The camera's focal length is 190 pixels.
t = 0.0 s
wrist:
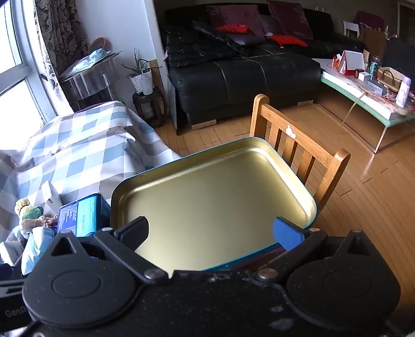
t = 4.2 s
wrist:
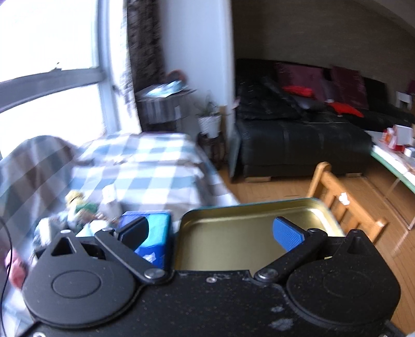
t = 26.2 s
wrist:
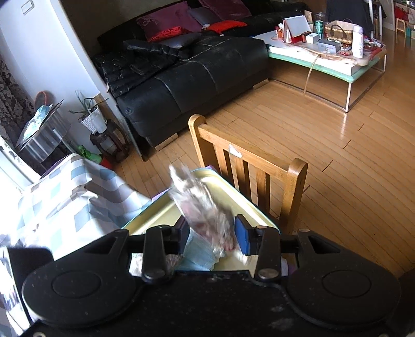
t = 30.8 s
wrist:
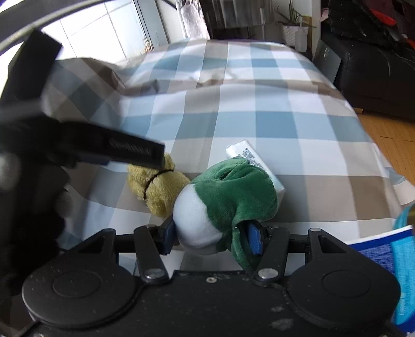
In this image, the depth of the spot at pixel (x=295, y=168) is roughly 22.0 centimeters.
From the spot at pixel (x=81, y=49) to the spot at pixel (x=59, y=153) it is 299.9 centimeters.
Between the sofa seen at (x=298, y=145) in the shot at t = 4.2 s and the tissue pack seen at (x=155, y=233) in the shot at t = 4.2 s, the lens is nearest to the tissue pack.
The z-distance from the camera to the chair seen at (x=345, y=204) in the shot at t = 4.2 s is 31.3 centimeters.
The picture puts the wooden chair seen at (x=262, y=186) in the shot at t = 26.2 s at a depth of 29.3 centimeters.
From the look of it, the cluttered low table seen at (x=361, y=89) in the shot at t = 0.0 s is 77.9 centimeters from the camera.
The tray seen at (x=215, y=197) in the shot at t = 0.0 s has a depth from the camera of 30.7 centimeters.
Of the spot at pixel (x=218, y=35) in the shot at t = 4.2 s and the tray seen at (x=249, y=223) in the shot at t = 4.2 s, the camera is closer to the tray seen at (x=249, y=223) in the shot at t = 4.2 s.
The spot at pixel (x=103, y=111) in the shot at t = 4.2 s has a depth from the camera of 131.4 centimeters.
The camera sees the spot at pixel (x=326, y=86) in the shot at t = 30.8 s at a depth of 31.3 centimeters.
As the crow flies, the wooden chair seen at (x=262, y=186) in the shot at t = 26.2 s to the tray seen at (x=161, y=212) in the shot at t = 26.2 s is 17.6 centimeters.
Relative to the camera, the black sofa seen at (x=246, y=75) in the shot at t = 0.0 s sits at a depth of 94.5 centimeters.
